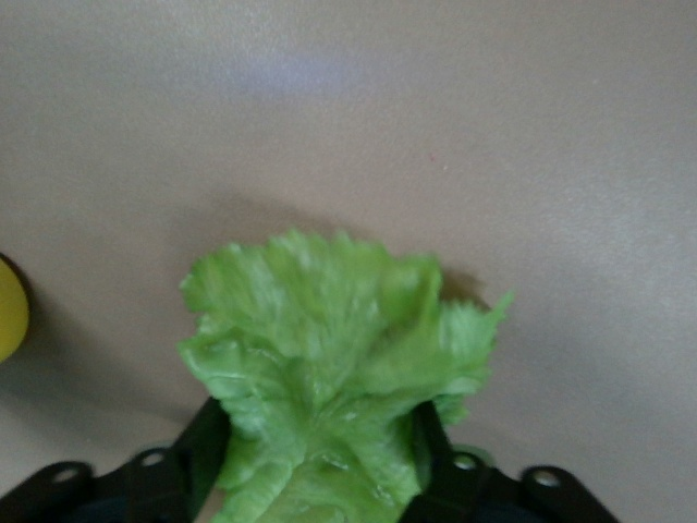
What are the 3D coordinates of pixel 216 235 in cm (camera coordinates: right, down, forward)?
(-4.5, -0.9, 14.1)

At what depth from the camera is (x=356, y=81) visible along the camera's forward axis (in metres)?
0.130

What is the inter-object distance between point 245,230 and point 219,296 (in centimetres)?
2.5

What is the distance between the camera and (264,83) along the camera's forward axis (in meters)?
0.130

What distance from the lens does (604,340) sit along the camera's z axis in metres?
0.148

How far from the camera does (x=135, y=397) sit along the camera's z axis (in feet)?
0.511

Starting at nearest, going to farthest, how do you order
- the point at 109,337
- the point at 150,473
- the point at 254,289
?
the point at 150,473, the point at 254,289, the point at 109,337

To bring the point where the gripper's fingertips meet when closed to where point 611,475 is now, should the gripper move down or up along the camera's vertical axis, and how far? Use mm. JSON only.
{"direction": "down", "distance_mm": 22}

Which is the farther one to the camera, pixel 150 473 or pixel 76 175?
pixel 76 175

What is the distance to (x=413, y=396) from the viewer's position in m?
0.131

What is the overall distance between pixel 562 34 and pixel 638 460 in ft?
0.506

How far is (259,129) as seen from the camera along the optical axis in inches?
5.25

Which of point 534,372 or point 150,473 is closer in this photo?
point 150,473

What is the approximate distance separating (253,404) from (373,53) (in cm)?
11.4

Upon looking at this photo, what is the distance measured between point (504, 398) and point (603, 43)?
0.396 feet

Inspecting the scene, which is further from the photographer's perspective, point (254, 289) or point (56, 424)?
point (56, 424)

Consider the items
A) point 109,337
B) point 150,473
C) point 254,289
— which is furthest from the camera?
point 109,337

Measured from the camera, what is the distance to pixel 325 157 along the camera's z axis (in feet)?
0.443

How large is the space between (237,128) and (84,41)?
0.174 feet

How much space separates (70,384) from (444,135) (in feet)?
0.526

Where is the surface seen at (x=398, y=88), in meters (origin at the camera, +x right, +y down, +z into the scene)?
(0.015, -0.054, 0.130)

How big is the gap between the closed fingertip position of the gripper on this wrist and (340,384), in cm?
4.2

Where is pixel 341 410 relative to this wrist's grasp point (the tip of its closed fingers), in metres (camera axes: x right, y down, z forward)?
(0.008, -0.014, -0.032)

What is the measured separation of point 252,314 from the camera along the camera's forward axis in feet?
0.419

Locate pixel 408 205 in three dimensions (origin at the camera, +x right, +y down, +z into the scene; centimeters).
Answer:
(1.9, -1.9, 13.8)

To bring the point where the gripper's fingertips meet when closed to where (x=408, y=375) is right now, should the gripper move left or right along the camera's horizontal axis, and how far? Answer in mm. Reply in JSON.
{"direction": "right", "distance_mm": 28}

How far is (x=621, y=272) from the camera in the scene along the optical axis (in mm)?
142
